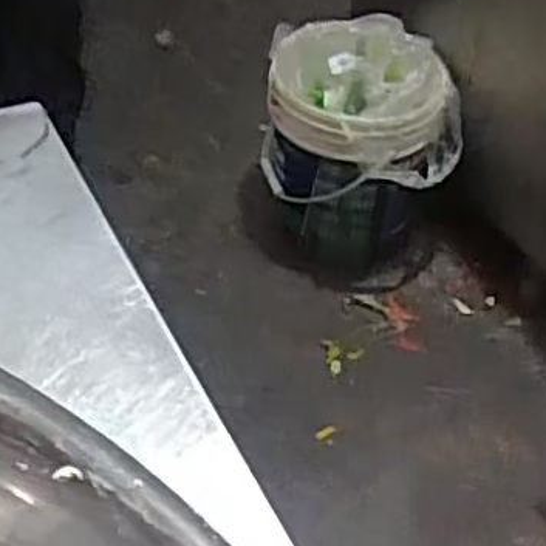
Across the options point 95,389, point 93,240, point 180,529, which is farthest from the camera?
point 93,240

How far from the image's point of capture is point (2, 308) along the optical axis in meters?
0.615

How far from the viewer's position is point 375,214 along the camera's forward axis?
1674 mm

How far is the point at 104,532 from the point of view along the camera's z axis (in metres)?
0.436

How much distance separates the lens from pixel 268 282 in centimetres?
169.6

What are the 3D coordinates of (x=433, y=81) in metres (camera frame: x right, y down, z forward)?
(0.268, -0.320, 1.576)

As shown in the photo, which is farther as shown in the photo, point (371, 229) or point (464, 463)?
point (371, 229)

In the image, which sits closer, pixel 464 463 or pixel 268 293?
pixel 464 463

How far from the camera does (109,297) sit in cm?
63.8

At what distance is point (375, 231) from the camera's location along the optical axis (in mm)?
1695

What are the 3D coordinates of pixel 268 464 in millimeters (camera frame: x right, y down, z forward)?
(-7, 296, 1482)

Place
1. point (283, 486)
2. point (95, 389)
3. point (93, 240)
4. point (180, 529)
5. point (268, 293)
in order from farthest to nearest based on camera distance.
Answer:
point (268, 293) → point (283, 486) → point (93, 240) → point (95, 389) → point (180, 529)

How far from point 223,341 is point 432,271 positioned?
41.5 cm

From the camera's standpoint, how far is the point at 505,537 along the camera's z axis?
141.5 centimetres

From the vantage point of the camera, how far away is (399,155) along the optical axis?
5.086 ft

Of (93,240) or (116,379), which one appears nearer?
(116,379)

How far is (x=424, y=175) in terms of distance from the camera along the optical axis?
1572 millimetres

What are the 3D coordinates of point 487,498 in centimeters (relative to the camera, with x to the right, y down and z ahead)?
(33.3, 35.0, 146.0)

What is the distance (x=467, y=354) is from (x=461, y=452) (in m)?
0.206

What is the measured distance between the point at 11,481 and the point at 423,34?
1345mm

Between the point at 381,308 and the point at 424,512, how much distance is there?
0.404 m

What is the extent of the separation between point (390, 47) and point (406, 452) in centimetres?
68.0
